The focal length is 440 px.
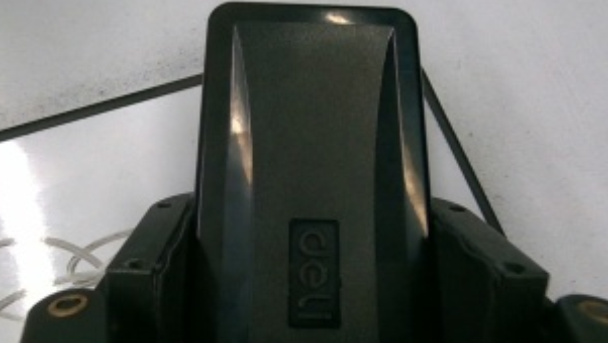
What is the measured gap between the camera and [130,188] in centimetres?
11.3

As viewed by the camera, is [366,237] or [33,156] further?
[33,156]

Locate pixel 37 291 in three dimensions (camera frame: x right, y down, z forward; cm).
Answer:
(-6.6, 3.0, 10.1)

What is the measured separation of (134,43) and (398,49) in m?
0.083

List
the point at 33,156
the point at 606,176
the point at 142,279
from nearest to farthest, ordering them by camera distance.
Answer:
the point at 142,279 → the point at 33,156 → the point at 606,176

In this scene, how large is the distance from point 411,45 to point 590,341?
5.9 centimetres

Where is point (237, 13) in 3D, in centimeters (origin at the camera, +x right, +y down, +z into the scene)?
(-1.4, -3.2, 8.8)

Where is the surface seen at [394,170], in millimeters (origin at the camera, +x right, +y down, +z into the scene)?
(16, 0, 83)

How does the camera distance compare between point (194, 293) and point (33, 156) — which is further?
point (33, 156)

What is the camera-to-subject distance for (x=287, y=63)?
0.284 ft

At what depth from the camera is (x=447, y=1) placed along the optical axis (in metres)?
0.155

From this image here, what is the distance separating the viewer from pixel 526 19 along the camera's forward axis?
158 mm

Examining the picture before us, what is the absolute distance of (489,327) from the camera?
6.4 centimetres

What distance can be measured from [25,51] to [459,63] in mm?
134

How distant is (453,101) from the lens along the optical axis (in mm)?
142

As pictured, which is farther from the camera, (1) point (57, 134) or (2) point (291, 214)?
(1) point (57, 134)

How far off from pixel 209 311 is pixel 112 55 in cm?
9.1

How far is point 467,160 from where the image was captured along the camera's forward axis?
0.433ft

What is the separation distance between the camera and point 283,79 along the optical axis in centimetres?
8.6

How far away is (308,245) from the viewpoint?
77mm

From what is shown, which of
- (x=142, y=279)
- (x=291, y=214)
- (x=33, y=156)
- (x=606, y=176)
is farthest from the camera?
(x=606, y=176)

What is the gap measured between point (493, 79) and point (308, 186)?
0.095 meters
